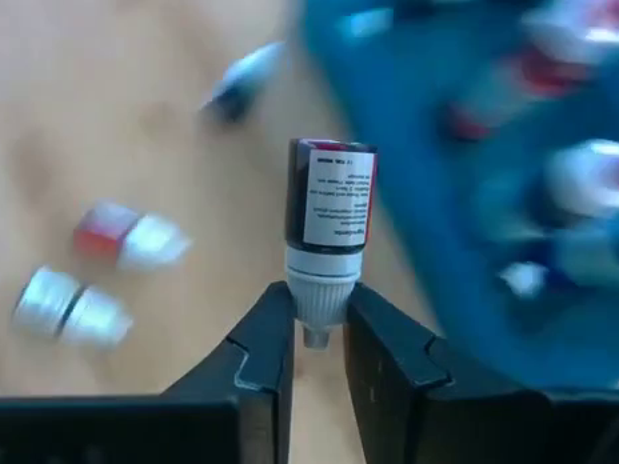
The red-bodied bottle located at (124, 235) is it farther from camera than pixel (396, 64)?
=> No
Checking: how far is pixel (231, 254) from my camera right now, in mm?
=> 220 mm
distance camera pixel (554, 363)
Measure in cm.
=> 22.9 cm
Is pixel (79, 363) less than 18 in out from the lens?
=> Yes
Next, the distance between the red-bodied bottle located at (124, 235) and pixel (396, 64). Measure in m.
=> 0.183 m
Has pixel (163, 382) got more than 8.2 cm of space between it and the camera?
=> Yes
